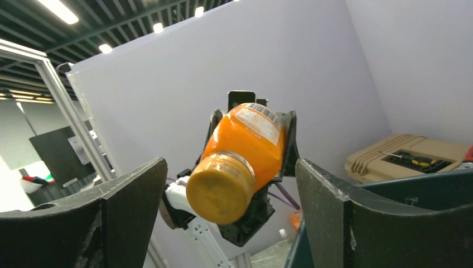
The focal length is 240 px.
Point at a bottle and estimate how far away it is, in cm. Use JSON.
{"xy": [240, 164], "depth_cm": 15.1}
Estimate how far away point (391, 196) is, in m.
0.391
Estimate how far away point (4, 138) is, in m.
3.551
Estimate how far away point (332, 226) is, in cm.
8.9
